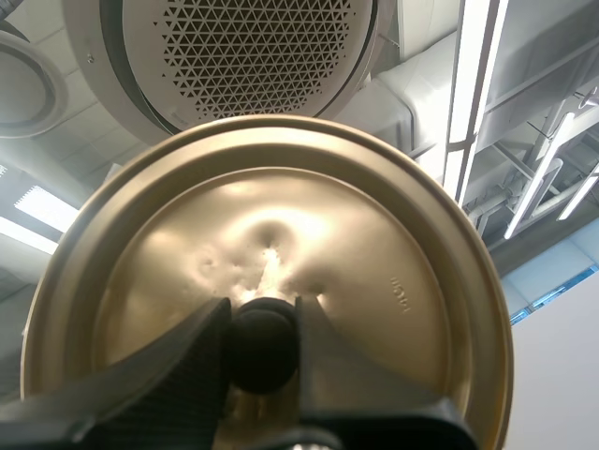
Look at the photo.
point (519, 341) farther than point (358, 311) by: 266 mm.
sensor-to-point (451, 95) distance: 1703 mm.
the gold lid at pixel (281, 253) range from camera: 151 mm.
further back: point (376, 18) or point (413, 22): Point (413, 22).
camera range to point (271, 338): 119 mm.
